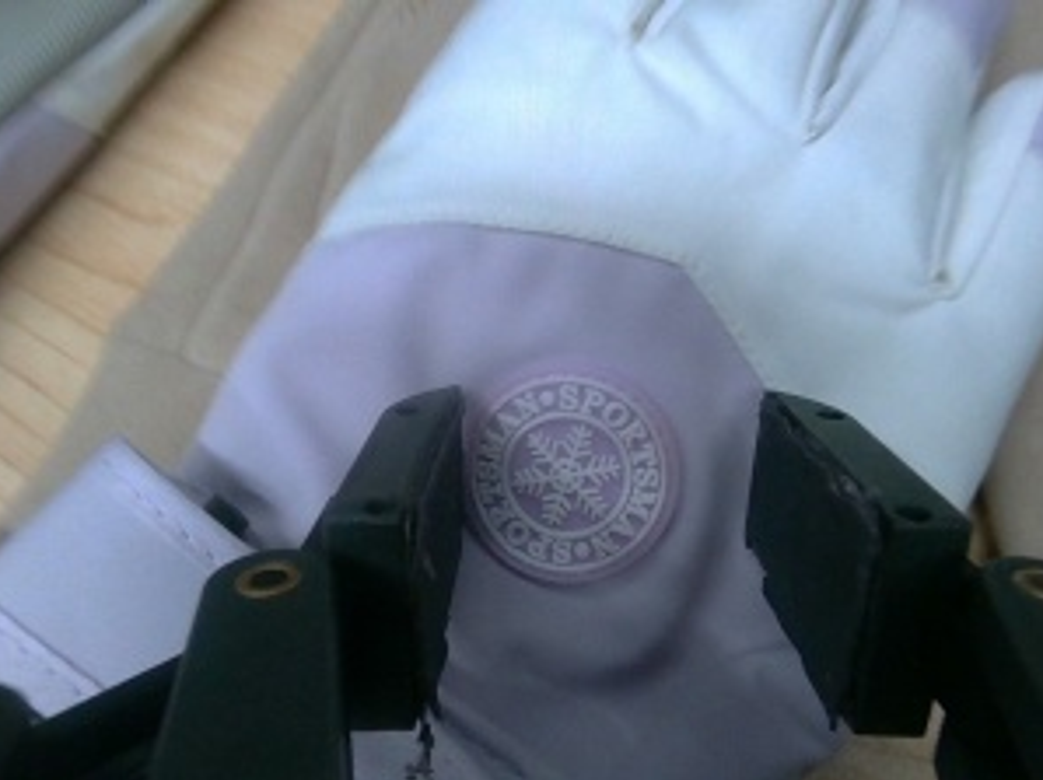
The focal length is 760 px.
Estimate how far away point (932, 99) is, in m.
0.121
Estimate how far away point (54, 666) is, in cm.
9.3
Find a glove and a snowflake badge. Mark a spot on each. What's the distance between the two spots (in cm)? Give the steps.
Glove: at (691, 204), depth ≈ 10.4 cm
Snowflake badge: at (575, 480), depth ≈ 9.3 cm
Gap in the image plane ≈ 4.1 cm
Depth gap = 10.4 - 9.3 = 1.1 cm
Straight-line distance = sqrt(gap in the image plane^2 + depth gap^2) = sqrt(4.1^2 + 1.1^2) = 4.2 cm
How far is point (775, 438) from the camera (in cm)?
8.5
